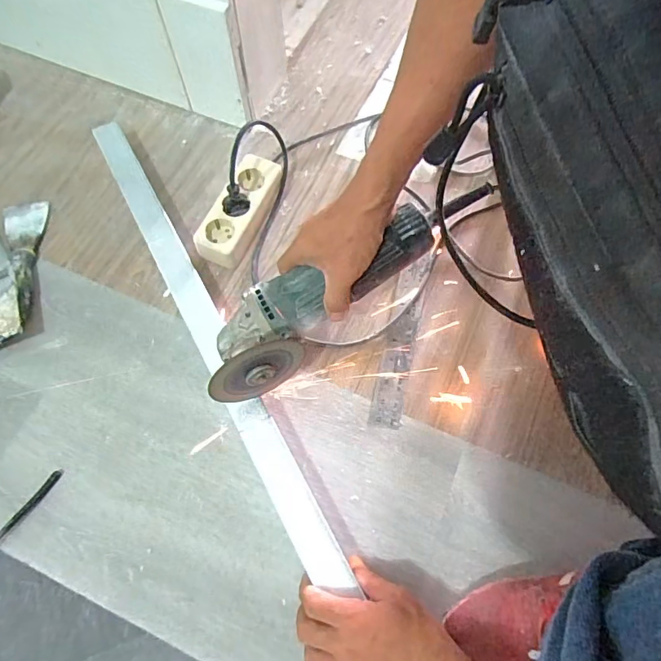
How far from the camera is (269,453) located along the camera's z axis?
0.481 metres

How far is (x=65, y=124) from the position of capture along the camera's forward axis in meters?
0.672

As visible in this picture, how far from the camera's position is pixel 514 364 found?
557 millimetres

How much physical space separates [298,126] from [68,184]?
1.082 feet

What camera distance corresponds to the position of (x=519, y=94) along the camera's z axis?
18.3cm

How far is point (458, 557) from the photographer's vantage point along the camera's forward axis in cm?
48.0

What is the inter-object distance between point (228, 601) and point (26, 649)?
19.1 cm

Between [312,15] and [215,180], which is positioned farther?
[312,15]

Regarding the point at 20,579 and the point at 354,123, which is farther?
the point at 354,123

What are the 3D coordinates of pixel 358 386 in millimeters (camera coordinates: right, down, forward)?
(33, 65, 545)

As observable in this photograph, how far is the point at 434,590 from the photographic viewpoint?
0.466 metres

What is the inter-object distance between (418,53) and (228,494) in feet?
1.457

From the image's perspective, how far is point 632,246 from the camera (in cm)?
15.1

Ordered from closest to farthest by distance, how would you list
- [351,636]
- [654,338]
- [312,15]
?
1. [654,338]
2. [351,636]
3. [312,15]

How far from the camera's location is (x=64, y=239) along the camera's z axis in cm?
61.6

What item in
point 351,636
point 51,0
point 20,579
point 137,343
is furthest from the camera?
point 51,0

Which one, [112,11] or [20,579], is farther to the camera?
[112,11]

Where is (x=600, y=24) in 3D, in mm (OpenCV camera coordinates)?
(93, -105, 161)

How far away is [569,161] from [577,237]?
0.028m

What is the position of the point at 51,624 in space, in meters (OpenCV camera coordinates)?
(-0.268, 0.283, 0.449)

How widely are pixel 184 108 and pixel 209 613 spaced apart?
2.165 ft

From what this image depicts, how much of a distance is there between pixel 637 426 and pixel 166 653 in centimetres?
47.2

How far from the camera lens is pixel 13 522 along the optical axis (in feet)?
1.565
